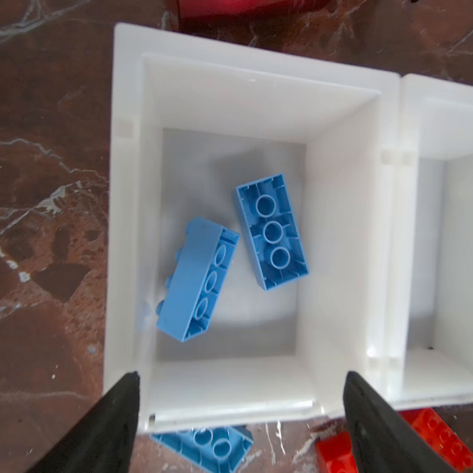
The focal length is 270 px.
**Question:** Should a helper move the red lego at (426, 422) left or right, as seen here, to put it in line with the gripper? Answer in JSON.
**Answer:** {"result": "left"}

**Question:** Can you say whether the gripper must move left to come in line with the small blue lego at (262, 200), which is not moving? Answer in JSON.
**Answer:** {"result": false}

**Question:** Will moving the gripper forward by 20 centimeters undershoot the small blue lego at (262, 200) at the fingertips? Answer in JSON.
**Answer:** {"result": false}

